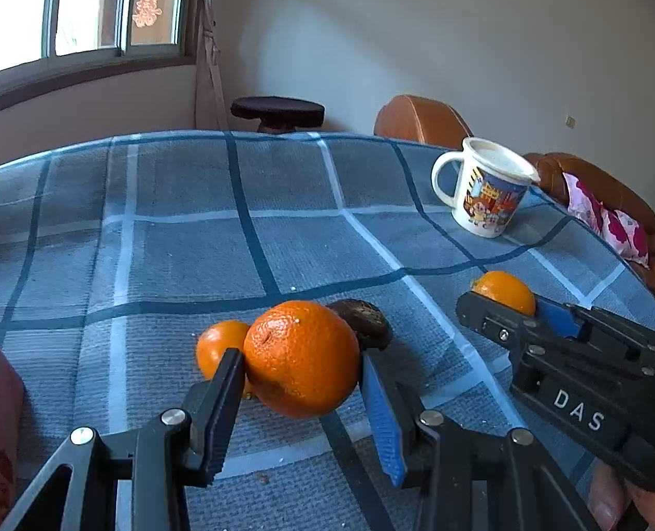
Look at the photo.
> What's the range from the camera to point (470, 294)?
Close to 15.2 cm.
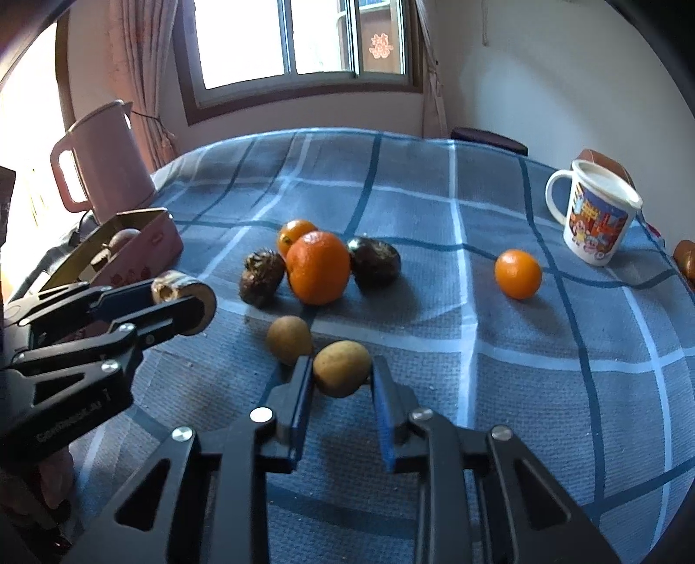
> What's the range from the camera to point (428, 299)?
Close to 17.6 cm.
